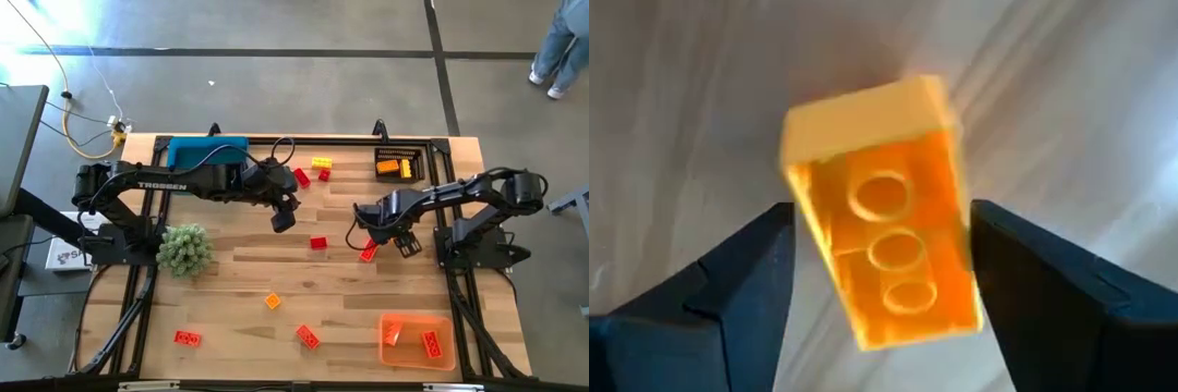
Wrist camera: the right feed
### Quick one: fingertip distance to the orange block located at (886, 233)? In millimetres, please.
12 mm

